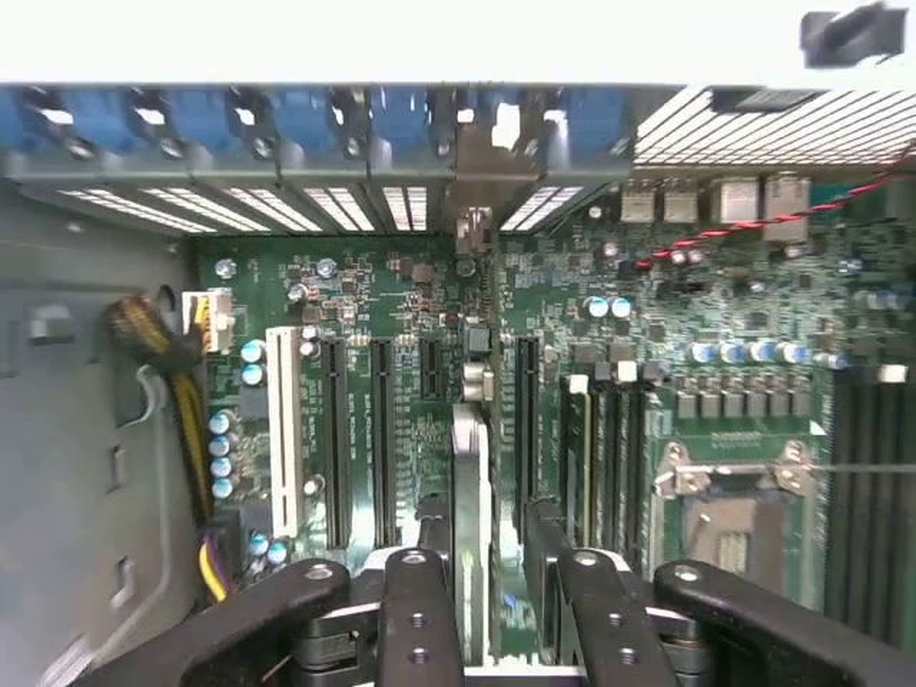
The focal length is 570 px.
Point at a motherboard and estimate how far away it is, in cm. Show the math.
Position in the image: (653, 371)
Edge pixels: (211, 450), (904, 409)
Size in the image = √((904 - 211)² + (450 - 409)²) = 694 px
Physical size ≈ 30.6 cm
Distance from the camera = focal length · physical size / size in the image = 570 · 30.6 / 694 = 25.1 cm
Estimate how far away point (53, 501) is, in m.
0.152
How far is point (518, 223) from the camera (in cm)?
21.1
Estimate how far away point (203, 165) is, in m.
0.127
